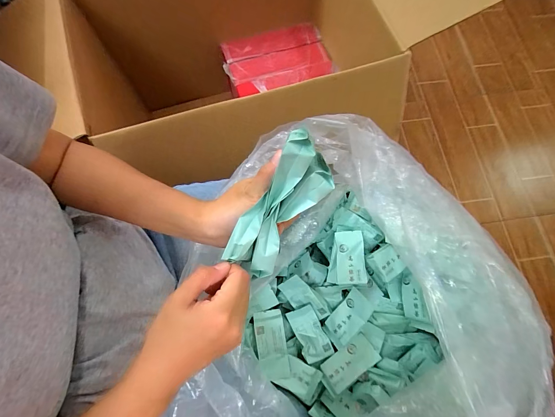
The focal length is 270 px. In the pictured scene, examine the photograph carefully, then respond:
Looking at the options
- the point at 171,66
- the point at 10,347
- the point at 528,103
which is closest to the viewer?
the point at 10,347

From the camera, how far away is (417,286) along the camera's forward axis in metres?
0.513

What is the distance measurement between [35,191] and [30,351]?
12.8cm

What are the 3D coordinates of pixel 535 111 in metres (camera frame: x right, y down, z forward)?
(1.212, -0.453, 1.251)

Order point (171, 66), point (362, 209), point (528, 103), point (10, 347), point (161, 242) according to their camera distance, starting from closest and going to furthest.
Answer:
point (10, 347) → point (161, 242) → point (362, 209) → point (171, 66) → point (528, 103)

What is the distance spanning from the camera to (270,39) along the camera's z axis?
100.0 cm

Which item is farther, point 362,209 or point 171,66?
point 171,66

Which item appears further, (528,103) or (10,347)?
(528,103)

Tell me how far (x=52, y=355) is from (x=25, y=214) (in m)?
0.118

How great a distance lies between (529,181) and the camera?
1.138 m

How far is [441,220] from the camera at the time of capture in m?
0.339

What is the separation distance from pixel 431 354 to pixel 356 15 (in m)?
1.001

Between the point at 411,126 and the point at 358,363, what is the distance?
1.073 metres

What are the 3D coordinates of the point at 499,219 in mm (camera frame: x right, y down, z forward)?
(916, 46, 1101)

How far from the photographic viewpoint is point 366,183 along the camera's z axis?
45.9 centimetres

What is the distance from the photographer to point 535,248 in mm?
1057

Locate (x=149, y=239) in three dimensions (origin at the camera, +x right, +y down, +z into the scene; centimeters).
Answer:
(-20.4, 5.0, 42.5)

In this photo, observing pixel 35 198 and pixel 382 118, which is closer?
pixel 35 198

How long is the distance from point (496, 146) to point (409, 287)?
41.73 inches

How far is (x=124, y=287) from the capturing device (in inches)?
13.30

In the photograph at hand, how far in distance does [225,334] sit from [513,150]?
4.905ft

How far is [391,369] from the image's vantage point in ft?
1.562

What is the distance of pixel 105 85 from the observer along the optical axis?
864mm
